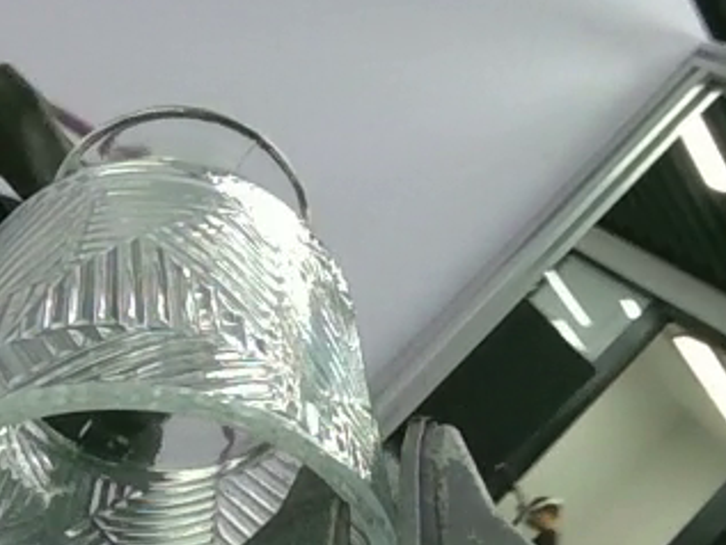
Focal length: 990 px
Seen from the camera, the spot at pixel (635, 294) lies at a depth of 478.6 centimetres.
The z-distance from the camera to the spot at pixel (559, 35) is 81.0 centimetres.
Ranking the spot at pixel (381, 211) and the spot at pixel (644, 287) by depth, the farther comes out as the spot at pixel (644, 287).
